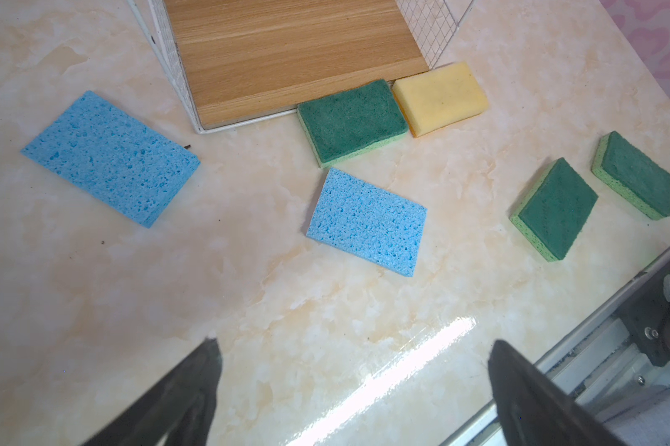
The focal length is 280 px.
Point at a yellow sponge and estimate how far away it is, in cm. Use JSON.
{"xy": [442, 97], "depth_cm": 35.7}
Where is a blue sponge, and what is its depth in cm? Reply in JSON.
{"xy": [95, 147], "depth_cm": 25.7}
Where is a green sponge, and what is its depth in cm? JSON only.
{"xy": [550, 216], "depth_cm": 34.2}
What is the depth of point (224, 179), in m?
0.290
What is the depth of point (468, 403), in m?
0.281
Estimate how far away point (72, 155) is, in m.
0.251
